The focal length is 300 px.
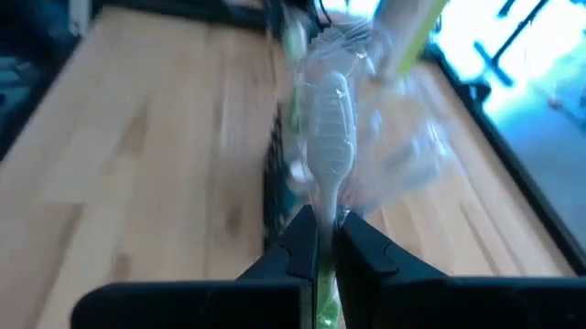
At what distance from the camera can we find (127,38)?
0.499 meters

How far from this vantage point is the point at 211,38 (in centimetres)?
56.0

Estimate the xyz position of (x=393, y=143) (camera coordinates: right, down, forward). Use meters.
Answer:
(0.160, -0.036, 0.502)

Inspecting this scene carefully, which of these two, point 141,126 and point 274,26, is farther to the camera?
point 274,26

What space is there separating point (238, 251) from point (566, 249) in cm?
47.2

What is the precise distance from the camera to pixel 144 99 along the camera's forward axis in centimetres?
42.5

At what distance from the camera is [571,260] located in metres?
0.423

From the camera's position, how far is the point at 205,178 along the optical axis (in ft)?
1.205

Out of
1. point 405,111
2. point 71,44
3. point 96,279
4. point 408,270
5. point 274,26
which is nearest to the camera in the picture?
point 408,270

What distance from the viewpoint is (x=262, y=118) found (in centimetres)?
45.9

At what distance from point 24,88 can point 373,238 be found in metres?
0.502

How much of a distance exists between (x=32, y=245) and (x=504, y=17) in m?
3.923

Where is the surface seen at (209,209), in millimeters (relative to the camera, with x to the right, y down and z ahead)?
(-103, 53, 342)

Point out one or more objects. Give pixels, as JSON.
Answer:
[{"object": "clear wrapper", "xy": [331, 145]}]

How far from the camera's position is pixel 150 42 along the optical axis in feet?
1.670

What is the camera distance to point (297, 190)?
272 mm

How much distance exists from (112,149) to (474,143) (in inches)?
23.33
